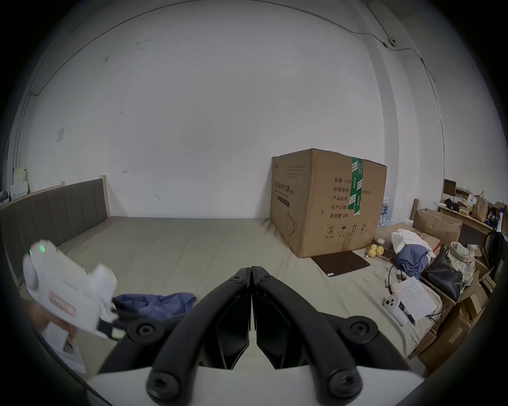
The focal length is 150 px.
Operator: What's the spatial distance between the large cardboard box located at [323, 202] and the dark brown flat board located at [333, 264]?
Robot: 29.2 centimetres
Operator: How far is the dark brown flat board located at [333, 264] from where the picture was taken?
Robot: 59.0 centimetres
